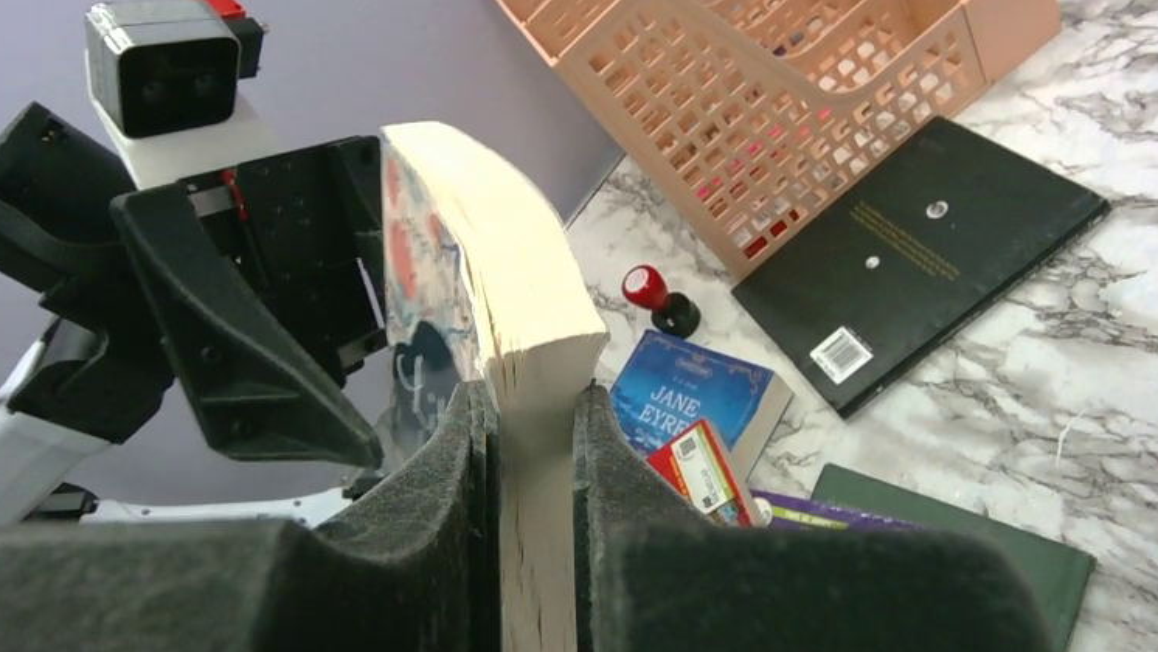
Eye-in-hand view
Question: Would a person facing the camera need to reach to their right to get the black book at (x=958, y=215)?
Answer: No

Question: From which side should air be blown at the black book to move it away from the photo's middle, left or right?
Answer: Left

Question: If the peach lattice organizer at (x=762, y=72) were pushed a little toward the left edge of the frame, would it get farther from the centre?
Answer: No

